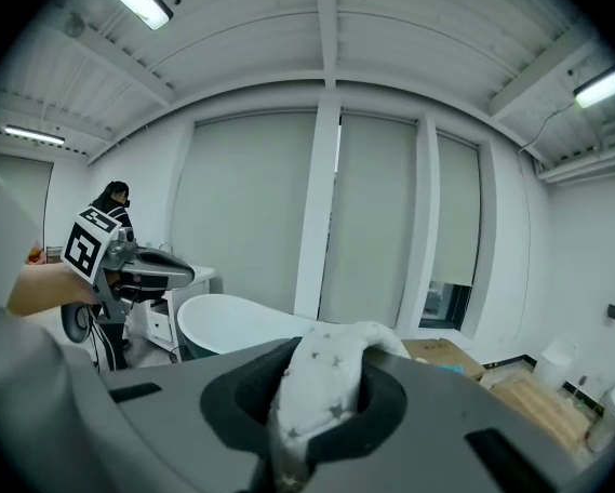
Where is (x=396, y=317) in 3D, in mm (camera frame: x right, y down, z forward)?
(856, 676, 1370)

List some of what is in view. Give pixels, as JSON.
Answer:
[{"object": "star-patterned mat", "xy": [317, 384]}]

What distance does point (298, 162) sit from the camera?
140.2cm

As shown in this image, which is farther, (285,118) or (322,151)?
(285,118)

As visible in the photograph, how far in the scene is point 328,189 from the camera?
1.276 meters

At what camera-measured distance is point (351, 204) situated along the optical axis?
4.523 ft

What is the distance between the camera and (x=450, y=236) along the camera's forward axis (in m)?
1.275

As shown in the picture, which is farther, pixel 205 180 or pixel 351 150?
pixel 205 180

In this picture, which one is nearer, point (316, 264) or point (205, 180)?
point (316, 264)

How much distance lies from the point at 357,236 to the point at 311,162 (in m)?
0.730

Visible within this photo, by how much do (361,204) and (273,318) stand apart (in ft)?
4.018

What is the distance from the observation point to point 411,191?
130.9 centimetres

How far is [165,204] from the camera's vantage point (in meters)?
1.449

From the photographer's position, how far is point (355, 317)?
4.620ft

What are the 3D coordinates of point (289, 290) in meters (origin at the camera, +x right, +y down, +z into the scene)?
(-0.167, 0.395, 1.435)

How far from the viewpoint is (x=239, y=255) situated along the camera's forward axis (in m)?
1.482

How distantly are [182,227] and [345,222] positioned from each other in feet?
5.603

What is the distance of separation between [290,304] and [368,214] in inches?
41.95
